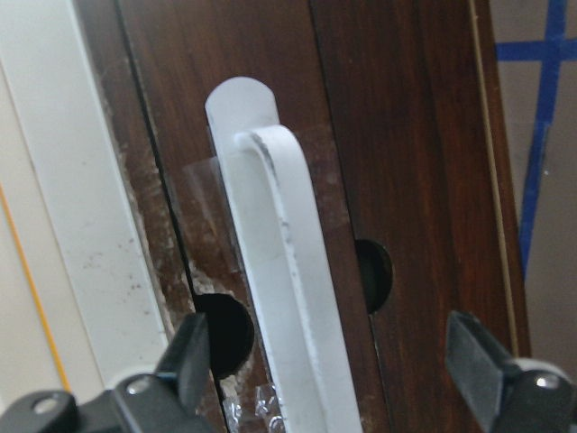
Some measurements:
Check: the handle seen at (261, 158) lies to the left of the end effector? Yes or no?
Yes.
